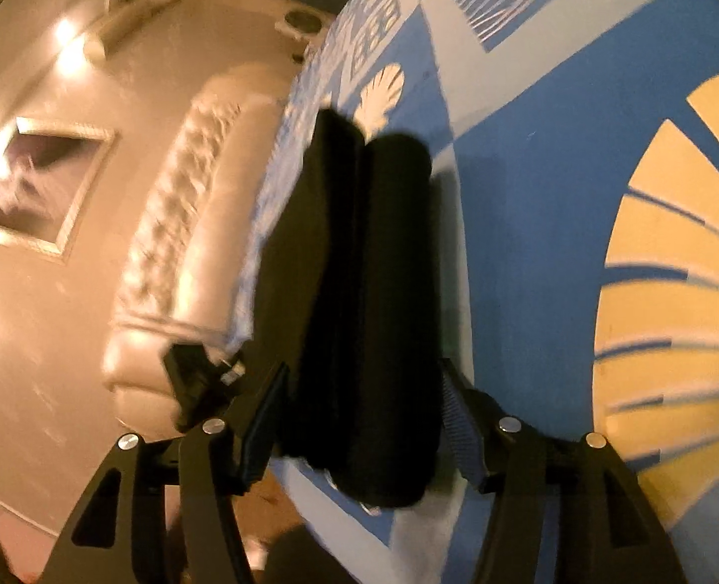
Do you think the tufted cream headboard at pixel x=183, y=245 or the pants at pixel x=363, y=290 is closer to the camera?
The nearer one is the pants.

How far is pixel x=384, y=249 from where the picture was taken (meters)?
Approximately 0.110 m.

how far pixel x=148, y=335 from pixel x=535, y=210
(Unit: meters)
The distance is about 1.248 m.

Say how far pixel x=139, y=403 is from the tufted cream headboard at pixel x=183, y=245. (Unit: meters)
About 0.673 m, straight-line.

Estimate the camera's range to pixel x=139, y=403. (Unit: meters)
Estimated at 0.913 m.

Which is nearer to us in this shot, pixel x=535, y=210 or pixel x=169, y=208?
The closer one is pixel x=535, y=210.

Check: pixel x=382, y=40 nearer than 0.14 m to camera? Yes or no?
no

